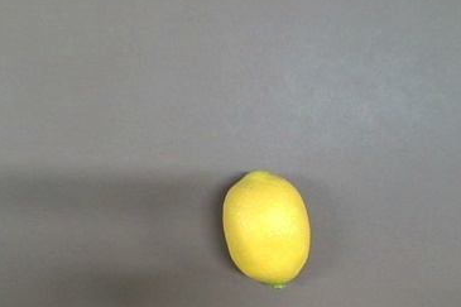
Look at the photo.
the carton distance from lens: Not in frame
lemon (x, y): (264, 229)
